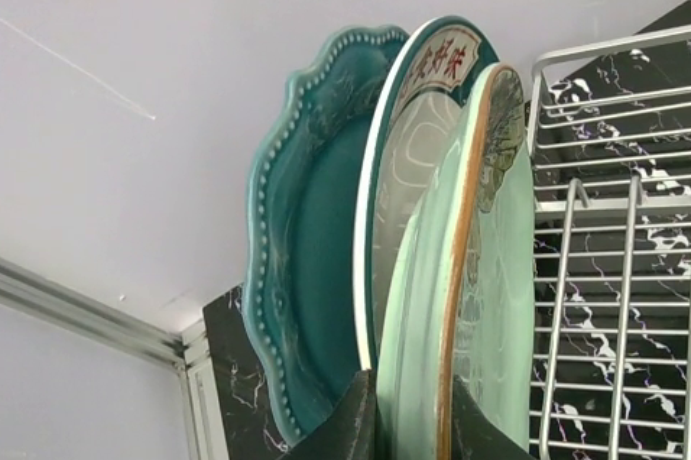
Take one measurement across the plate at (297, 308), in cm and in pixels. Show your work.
Real span ≈ 14.2 cm
Edges: (281, 434), (337, 33)
Span in the image = √((337 - 281)² + (434 - 33)²) = 405 px
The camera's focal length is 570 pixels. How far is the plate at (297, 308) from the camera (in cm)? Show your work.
Depth = focal length × real span / span in the image = 570 × 14.2 / 405 = 20.0 cm
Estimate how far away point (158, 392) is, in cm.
69.2
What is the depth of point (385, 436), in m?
0.112
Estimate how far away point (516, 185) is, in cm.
24.6
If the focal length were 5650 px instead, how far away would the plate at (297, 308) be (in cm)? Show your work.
Depth = focal length × real span / span in the image = 5650 × 14.2 / 405 = 198.1 cm
